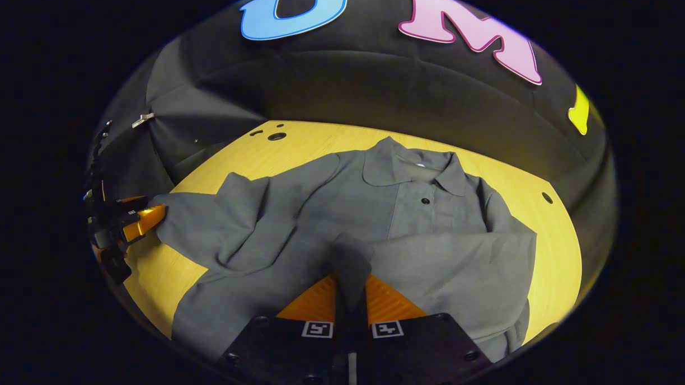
Q: Guess how far the spot at (428,108) is from the lens.
A: 37.4 cm.
Q: What's the depth of the spot at (320,84) in this frame?
A: 38.9 cm.
Q: Tell me the distance between the camera and the spot at (360,123).
A: 49.9 cm.
Q: Tell me the distance from the viewpoint to the spot at (378,93).
A: 37.9 cm.
